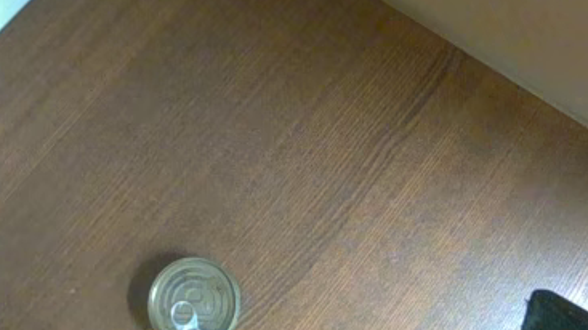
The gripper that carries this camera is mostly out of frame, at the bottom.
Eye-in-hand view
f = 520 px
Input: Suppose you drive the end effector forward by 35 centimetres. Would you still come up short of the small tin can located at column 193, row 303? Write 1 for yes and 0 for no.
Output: 0
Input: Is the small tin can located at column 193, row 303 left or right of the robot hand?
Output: left
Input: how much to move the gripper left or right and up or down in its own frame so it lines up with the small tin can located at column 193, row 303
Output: left: 5.5 centimetres; down: 24.4 centimetres
